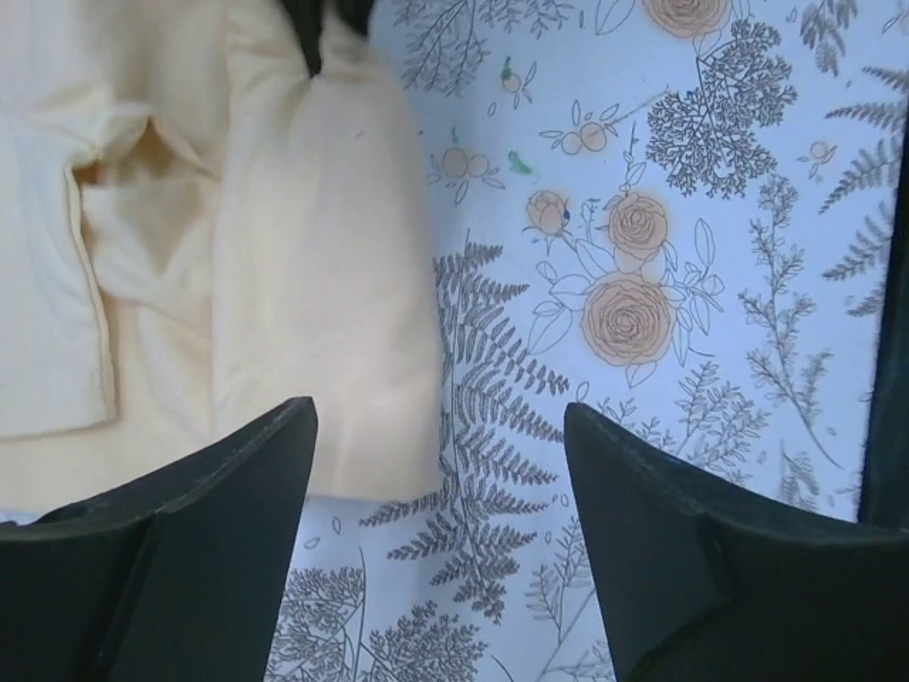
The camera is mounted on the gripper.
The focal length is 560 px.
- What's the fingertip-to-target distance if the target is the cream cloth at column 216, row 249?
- 0.118 m
